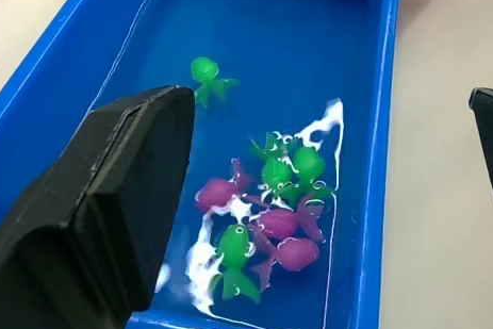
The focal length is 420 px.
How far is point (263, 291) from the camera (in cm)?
21.9
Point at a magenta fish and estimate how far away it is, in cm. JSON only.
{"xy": [295, 252], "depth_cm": 22.0}
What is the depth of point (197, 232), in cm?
23.2
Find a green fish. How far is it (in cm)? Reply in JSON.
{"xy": [234, 245], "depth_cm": 22.1}
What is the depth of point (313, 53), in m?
0.320
